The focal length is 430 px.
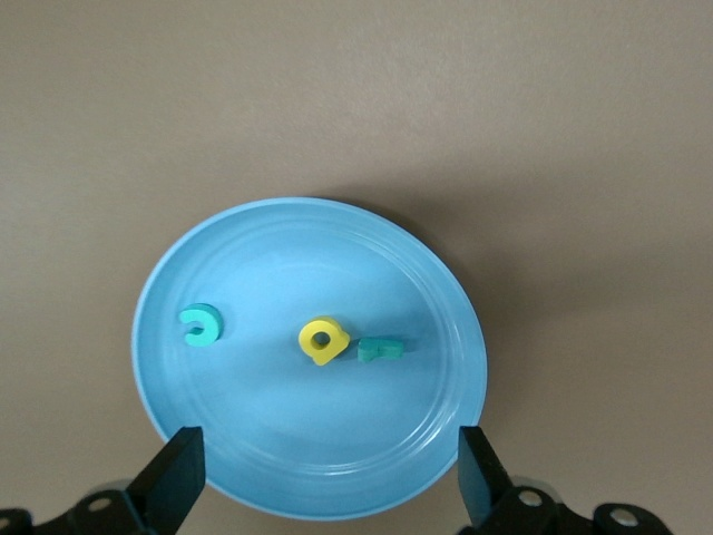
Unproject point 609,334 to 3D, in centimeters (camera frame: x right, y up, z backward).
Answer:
(14.3, -3.6, -24.6)

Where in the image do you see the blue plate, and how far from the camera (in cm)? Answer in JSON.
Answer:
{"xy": [435, 290], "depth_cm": 22.8}

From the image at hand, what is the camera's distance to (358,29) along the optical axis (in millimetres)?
212

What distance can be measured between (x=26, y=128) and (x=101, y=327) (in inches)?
4.73

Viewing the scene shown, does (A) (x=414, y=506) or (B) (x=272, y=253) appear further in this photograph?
(A) (x=414, y=506)

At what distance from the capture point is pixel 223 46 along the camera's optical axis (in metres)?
0.219

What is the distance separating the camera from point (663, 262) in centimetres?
23.3

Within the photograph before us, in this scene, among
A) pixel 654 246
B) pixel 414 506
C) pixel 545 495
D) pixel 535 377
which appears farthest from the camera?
pixel 414 506

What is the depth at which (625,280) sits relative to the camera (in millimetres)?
237

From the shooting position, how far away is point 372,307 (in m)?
0.244

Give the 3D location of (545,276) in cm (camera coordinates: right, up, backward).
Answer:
(10.3, -0.3, -23.9)

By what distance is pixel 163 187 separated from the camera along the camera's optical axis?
0.791ft

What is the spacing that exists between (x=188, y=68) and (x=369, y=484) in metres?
0.258

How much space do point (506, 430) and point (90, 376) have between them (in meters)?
0.268

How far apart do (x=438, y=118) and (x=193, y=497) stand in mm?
197

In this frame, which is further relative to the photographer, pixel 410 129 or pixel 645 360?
pixel 645 360

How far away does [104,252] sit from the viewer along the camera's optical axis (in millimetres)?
254

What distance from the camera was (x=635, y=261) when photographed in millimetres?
234
